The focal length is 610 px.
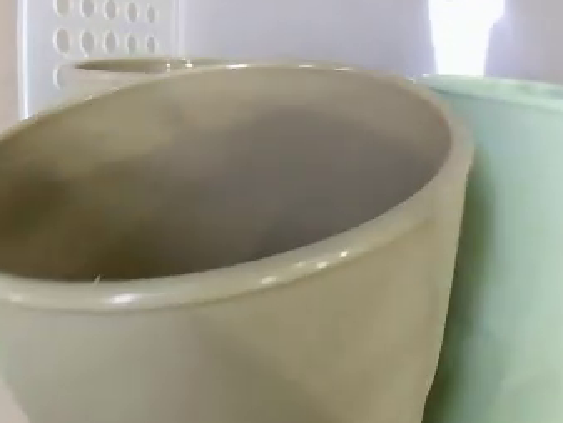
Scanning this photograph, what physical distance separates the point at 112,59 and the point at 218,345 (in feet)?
0.537

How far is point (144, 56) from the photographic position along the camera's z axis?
0.217m

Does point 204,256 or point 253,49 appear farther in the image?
point 253,49

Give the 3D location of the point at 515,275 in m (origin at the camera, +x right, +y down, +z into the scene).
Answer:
(0.047, 0.011, 0.116)

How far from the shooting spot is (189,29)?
277 millimetres

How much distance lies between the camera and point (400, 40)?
24.4cm

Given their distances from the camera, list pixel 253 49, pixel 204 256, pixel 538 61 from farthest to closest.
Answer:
pixel 253 49 → pixel 538 61 → pixel 204 256

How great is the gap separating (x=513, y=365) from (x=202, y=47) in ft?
0.673

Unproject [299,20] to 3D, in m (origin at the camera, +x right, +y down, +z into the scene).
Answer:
(0.009, -0.084, 0.259)

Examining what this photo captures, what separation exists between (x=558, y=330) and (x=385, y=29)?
16.4cm

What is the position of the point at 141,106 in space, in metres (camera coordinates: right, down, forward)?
(-0.026, -0.020, 0.113)

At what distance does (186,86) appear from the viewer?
0.113 metres

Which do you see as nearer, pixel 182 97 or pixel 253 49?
pixel 182 97

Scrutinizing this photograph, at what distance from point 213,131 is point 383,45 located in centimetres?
15.0

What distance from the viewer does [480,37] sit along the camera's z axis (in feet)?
0.763

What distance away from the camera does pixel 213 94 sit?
0.115 meters

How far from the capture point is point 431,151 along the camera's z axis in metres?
0.093

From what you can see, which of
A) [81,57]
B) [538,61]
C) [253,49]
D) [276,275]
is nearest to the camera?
[276,275]

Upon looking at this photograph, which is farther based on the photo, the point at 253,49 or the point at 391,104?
the point at 253,49

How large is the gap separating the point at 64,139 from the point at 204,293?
6.3 cm

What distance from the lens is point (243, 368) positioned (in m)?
0.064

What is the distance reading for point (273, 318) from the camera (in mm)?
61

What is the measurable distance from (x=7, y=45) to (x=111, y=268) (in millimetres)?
258
